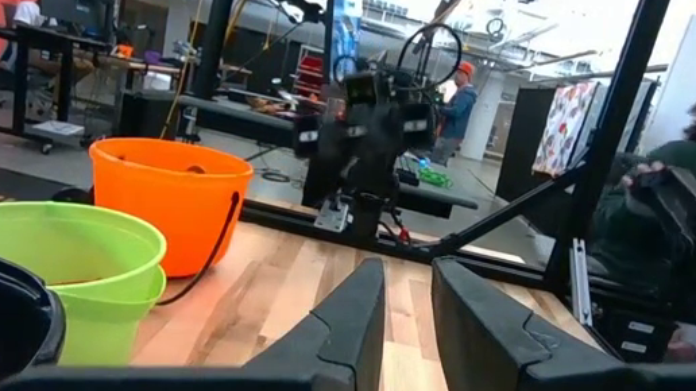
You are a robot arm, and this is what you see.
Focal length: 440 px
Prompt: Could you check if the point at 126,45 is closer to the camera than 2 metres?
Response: no

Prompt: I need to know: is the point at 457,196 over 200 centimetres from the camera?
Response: no

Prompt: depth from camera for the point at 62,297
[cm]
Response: around 24.9 centimetres

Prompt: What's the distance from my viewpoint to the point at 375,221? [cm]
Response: around 77.1 centimetres

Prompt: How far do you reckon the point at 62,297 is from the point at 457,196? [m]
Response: around 0.983 metres

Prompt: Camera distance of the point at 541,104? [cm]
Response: around 554.1 centimetres

